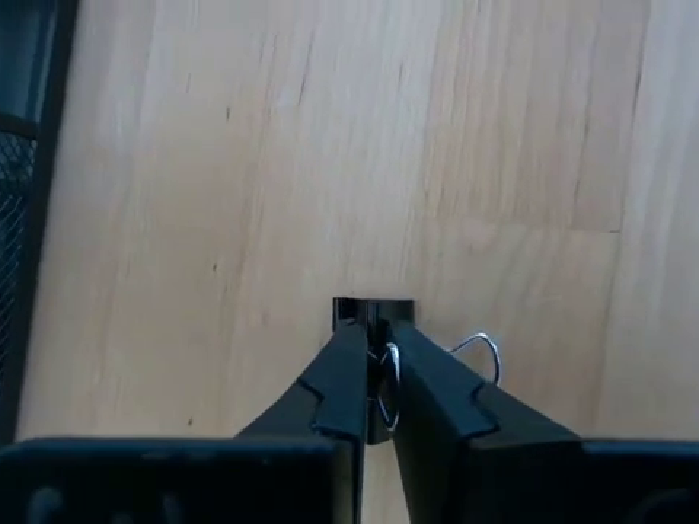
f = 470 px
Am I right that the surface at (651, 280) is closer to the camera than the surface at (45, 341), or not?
yes

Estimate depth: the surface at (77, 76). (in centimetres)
approximately 15.7 centimeters

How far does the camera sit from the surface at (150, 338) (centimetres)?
approximately 14.1 centimeters

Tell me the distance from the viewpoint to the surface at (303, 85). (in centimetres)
approximately 13.2 centimeters

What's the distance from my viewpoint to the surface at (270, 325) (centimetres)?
approximately 13.0 centimeters

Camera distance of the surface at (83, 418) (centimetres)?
approximately 14.7 centimeters

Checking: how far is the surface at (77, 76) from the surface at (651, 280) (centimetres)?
approximately 18.1 centimeters

